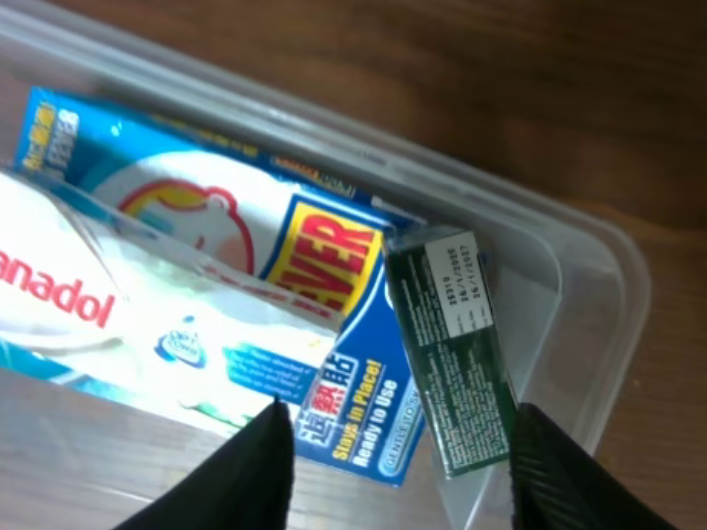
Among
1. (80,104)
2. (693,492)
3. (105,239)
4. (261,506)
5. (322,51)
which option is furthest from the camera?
(693,492)

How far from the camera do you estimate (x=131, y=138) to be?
185mm

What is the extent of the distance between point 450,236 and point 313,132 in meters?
0.102

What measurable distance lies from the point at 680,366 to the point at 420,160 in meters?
0.159

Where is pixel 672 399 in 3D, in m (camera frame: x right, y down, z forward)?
(0.155, 0.065, 0.226)

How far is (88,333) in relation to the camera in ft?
0.539

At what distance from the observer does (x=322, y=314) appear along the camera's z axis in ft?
0.566

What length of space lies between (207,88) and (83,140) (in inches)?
2.08

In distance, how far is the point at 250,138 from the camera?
0.214 m

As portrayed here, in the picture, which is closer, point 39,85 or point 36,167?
point 36,167

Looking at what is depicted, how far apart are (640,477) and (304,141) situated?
226 millimetres

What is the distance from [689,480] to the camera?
0.231 metres

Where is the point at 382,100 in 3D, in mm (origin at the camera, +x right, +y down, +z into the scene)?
(13, -70, 211)

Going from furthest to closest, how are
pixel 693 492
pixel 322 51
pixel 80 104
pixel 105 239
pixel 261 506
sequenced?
1. pixel 693 492
2. pixel 322 51
3. pixel 80 104
4. pixel 105 239
5. pixel 261 506

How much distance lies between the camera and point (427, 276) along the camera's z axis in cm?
13.7

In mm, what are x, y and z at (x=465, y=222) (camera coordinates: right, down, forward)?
(50, -19, 217)

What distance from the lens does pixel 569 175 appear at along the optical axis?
0.214 meters

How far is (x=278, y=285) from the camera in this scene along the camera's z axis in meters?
0.192

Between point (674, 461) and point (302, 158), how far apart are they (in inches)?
9.05

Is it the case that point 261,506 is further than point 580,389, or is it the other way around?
point 580,389

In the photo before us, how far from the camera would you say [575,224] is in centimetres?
21.6

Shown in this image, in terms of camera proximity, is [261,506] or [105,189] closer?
[261,506]

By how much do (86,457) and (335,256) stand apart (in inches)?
5.88
